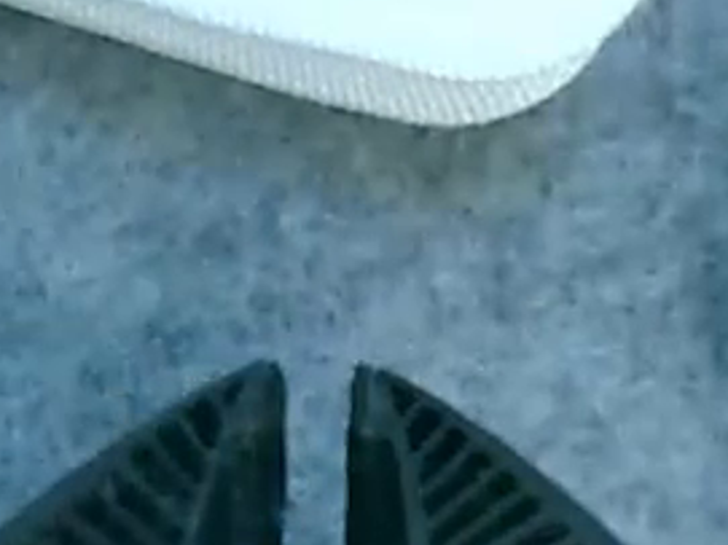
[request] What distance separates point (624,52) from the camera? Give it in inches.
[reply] Roughly 6.7 in.
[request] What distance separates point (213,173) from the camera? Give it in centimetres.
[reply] Roughly 17.2 cm.
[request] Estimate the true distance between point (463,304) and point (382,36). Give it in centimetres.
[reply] Roughly 4.7 cm.
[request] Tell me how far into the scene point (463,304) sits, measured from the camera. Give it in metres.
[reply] Roughly 0.168 m.
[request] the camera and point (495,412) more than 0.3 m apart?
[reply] Nope.
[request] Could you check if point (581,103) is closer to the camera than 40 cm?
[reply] Yep.
